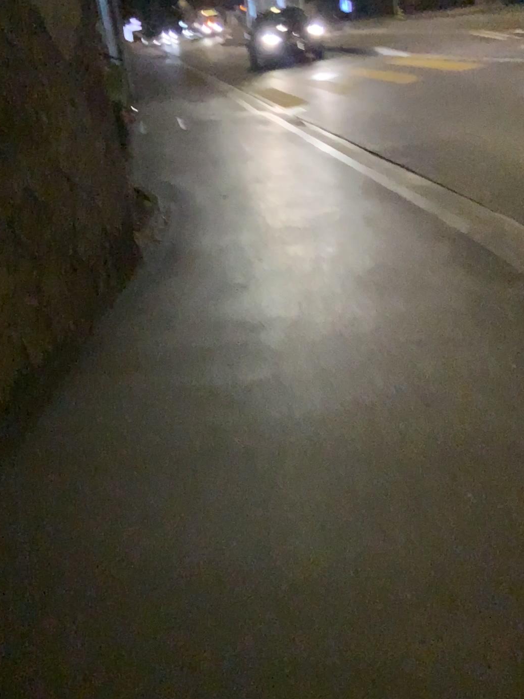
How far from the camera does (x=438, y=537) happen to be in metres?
2.27

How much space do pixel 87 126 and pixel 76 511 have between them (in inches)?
106

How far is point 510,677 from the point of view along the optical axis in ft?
5.88

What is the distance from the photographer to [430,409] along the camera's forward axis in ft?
9.78

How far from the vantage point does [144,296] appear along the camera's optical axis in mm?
4571

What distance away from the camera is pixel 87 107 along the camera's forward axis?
14.9 feet

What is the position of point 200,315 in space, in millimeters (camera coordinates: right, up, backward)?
(-319, 178, -4172)

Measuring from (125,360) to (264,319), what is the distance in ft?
2.45

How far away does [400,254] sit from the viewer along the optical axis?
15.7 feet

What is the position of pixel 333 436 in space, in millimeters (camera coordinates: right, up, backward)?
(252, -308, -2863)

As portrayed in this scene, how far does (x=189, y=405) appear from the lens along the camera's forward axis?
319 cm

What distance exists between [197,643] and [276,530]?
485 millimetres

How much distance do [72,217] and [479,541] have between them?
114 inches

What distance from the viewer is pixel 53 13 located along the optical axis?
13.5 ft

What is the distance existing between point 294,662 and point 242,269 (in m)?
3.16

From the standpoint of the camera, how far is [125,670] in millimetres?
1902

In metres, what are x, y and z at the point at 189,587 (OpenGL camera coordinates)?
(-0.20, -0.64, -2.16)

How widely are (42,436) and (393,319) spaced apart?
1732mm
